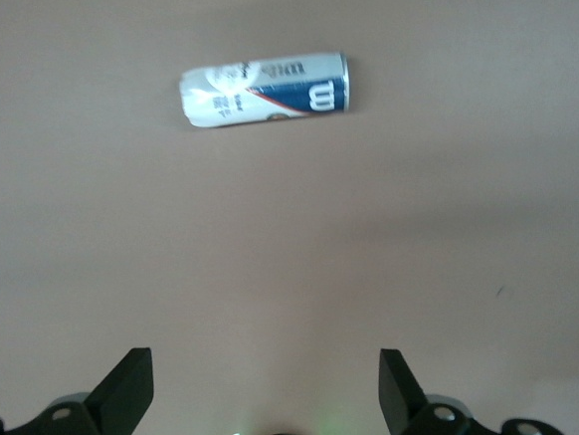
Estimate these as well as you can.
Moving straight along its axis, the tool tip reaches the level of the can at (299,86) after thirty-three centimetres.
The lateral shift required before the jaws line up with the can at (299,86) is two centimetres to the right.
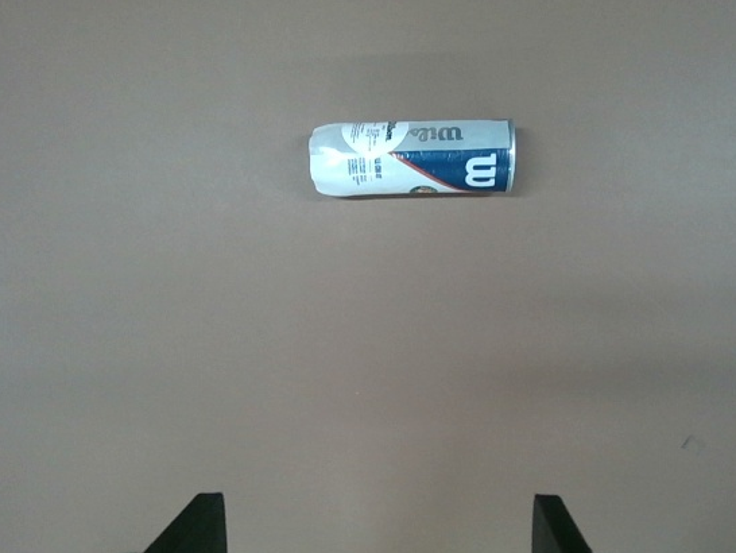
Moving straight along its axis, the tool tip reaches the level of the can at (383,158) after thirty-eight centimetres.
